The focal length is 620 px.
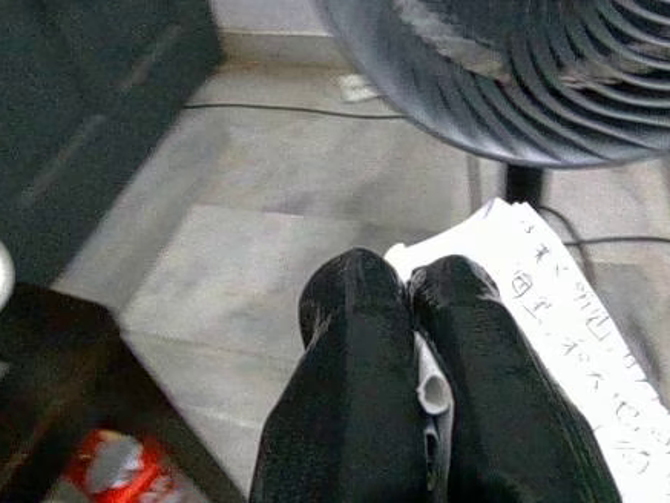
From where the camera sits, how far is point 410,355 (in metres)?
0.069

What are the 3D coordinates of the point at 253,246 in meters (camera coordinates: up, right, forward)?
(0.009, -0.141, 1.084)

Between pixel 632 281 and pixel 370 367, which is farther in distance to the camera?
pixel 632 281

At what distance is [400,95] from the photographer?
33.4 cm

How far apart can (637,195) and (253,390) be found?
71.1 cm

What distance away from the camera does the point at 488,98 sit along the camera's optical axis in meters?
0.325

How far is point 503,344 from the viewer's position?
0.224 ft

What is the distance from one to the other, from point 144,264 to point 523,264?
1.053 meters

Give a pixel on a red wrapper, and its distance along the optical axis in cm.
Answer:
(115, 479), 73.6 cm

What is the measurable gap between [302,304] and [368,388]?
32mm

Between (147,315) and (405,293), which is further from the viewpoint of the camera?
(147,315)

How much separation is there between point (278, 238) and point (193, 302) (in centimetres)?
18.2

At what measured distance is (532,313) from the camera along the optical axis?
0.105 metres

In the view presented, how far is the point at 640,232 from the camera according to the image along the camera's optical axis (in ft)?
3.224

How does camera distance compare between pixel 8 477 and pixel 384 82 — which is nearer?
pixel 384 82

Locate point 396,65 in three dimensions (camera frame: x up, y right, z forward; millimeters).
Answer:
(99, 33, 326)

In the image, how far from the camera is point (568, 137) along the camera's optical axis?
322 millimetres

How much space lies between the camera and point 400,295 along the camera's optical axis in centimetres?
8.5
